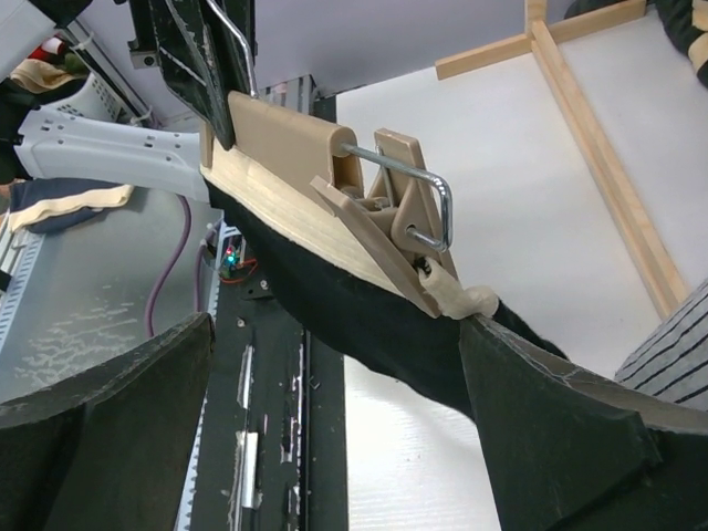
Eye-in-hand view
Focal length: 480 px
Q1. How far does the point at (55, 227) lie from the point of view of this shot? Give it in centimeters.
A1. approximately 76.5 cm

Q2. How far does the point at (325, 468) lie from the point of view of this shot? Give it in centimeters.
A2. approximately 45.4 cm

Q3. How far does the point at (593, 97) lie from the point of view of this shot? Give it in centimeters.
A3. approximately 58.7 cm

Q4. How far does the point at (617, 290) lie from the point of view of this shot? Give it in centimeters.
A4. approximately 45.7 cm

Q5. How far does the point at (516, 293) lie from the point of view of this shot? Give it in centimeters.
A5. approximately 48.6 cm

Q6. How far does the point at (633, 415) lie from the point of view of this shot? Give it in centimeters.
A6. approximately 6.8 cm

